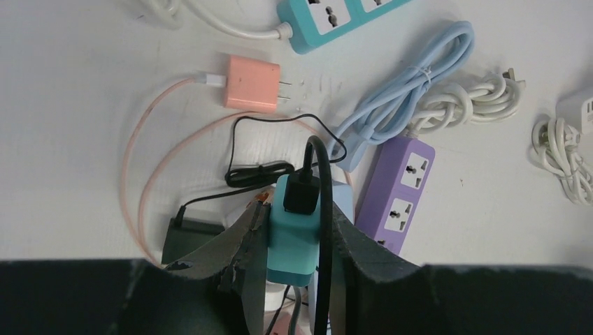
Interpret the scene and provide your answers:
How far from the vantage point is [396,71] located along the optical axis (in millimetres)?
336

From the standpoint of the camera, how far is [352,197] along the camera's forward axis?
30.6 centimetres

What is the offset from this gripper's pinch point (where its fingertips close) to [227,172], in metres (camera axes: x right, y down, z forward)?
(-0.067, -0.018, 0.132)

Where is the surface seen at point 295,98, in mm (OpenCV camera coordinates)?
(-6, -72, 299)

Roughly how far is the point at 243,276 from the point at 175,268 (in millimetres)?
17

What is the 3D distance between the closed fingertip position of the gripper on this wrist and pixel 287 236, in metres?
0.030

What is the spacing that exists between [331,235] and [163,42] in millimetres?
234

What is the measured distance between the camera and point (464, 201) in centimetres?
41.5

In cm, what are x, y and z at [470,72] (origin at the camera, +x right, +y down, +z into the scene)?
(21.4, -12.5, 37.8)

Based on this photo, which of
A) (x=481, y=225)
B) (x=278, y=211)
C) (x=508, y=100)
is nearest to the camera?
(x=278, y=211)

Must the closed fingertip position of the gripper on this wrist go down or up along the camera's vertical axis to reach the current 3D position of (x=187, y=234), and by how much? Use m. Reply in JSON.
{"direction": "down", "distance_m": 0.035}

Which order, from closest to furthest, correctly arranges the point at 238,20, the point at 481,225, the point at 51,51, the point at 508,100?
the point at 51,51, the point at 238,20, the point at 508,100, the point at 481,225

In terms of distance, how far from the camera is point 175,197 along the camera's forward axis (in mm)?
271

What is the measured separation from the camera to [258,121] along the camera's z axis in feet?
0.945

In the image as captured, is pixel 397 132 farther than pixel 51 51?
Yes

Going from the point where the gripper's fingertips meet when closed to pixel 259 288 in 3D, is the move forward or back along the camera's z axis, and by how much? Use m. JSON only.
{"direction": "back", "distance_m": 0.056}

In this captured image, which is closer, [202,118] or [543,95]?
[202,118]

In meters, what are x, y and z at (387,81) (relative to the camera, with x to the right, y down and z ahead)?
(0.096, -0.100, 0.334)

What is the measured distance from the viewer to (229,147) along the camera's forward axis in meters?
0.283

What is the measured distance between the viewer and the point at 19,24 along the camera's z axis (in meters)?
0.215

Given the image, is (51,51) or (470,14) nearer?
(51,51)

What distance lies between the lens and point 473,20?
37.3 centimetres

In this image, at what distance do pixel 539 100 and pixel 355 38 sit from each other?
32.3 cm

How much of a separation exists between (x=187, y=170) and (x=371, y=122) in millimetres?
185

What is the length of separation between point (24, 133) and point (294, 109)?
0.712ft

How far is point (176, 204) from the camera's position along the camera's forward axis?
0.894 feet

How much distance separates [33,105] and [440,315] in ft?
0.972
